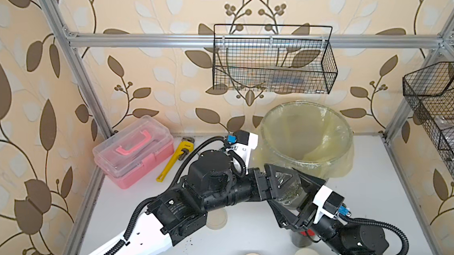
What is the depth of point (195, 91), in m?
1.10
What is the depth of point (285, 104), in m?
0.93
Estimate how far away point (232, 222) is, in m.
0.97
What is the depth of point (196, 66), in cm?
102.3
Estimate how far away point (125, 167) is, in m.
1.01
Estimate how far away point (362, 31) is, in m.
0.93
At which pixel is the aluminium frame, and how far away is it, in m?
(445, 42), 0.906 m
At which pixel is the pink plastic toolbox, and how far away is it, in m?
(127, 156), 1.014 m
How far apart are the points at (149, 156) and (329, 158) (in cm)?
61.9
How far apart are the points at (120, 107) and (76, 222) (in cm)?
46.4
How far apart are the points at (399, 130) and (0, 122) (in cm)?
134.7
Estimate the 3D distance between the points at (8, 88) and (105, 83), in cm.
38.2
